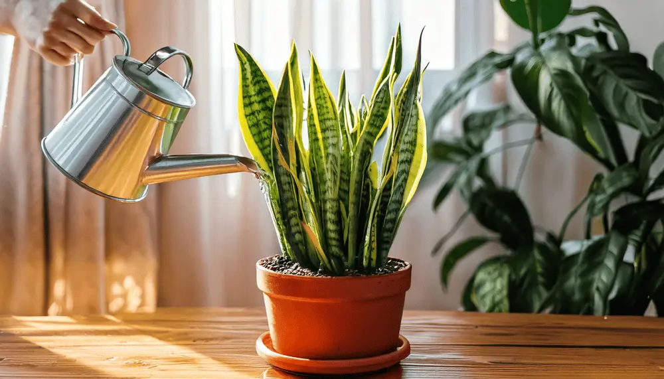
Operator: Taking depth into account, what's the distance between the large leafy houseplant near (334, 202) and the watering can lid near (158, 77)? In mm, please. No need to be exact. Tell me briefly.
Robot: 264 mm
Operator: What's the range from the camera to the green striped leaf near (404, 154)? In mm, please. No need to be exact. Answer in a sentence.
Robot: The green striped leaf near (404, 154) sits about 1146 mm away.
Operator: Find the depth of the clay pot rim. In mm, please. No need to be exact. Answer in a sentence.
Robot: Its depth is about 1116 mm.
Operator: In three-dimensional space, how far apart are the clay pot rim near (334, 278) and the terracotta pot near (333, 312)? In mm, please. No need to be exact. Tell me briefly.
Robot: Roughly 43 mm in a straight line.
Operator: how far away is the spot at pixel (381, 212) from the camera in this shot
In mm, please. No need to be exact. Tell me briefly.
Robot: Somewhere near 1173 mm.
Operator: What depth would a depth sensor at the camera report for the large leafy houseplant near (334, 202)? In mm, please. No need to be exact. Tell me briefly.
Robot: 1152 mm, roughly.
